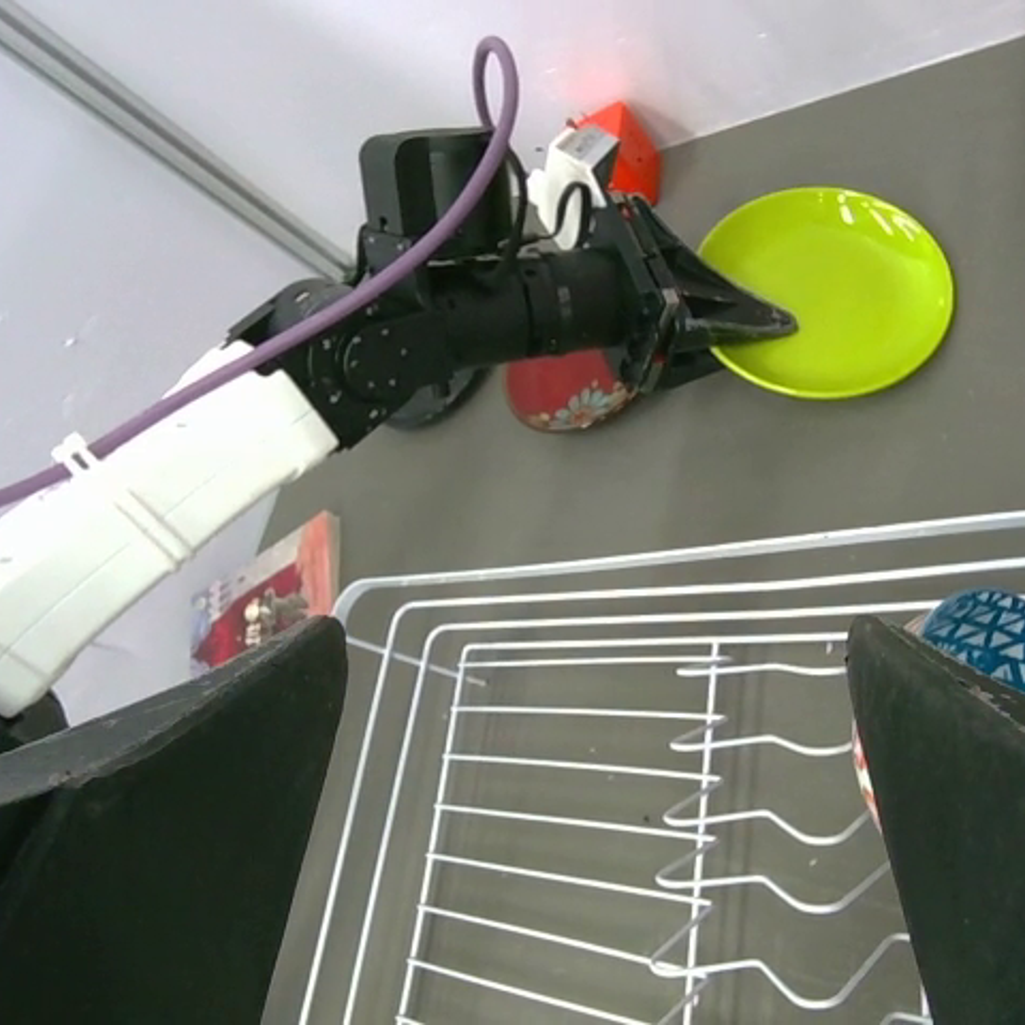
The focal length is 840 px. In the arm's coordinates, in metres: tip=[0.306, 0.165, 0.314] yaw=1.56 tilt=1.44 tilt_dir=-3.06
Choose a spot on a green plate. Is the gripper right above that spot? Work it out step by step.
Green plate: at (846, 261)
Spot straight below the gripper: (982, 855)
Offset right in the image: about -0.001 m
Offset up in the image: about 0.342 m
Image right, in the arm's axes = (cos(yaw), sin(yaw)) = (cos(1.56), sin(1.56)) = (0.011, 1.000)
Image up, in the arm's axes = (-sin(yaw), cos(yaw)) = (-1.000, 0.011)
Move = offset right * image right + offset up * image up = -0.001 * (0.011, 1.000) + 0.342 * (-1.000, 0.011) = (-0.342, 0.003) m
Target = tip + move = (0.306, 0.165) + (-0.342, 0.003) = (-0.036, 0.168) m
Distance to move = sqrt((-0.342)^2 + 0.003^2) = 0.342 m
Lined up (within 0.02 m)? 0.342 >= 0.02, so no
